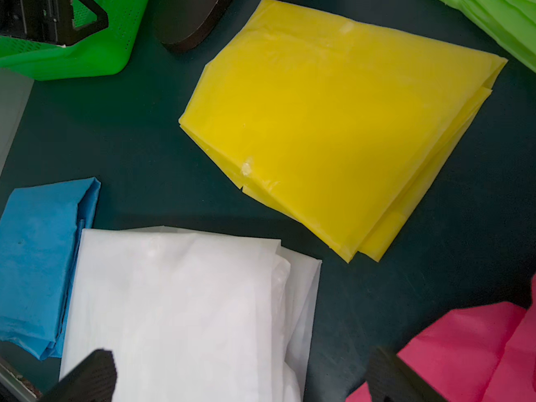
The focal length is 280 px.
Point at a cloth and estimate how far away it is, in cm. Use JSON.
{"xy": [332, 108], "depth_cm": 26.6}
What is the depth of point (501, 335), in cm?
18.5
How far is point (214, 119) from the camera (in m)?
0.329
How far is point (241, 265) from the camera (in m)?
0.237
